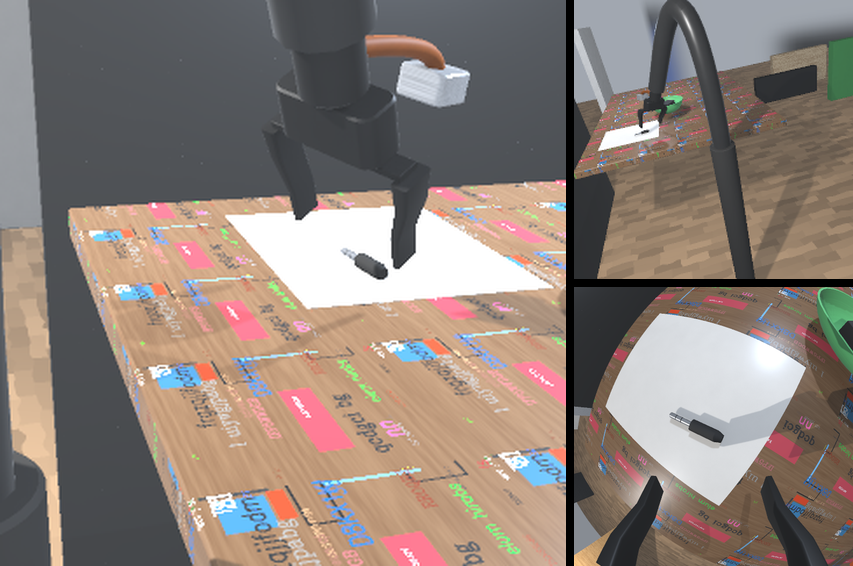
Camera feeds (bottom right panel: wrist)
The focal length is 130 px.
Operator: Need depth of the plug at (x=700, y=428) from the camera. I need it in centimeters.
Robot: Roughly 13.3 cm
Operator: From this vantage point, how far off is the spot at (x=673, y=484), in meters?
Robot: Roughly 0.157 m
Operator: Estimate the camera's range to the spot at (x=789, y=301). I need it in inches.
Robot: Roughly 4.6 in
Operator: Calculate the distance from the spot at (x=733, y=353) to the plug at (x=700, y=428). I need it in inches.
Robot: Roughly 3.8 in
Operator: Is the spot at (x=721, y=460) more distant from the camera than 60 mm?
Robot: Yes
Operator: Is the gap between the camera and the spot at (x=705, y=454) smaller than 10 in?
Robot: Yes
